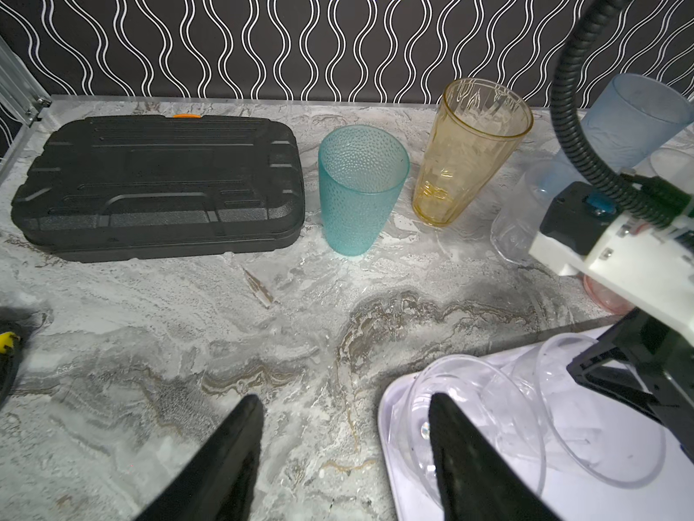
> Is the black case at [145, 187] less than 0.3 meters wide from edge to edge? (yes/no)
yes
> Which way, left or right, should the black case at [145, 187] be dragged across the image to reach the teal tumbler?
right
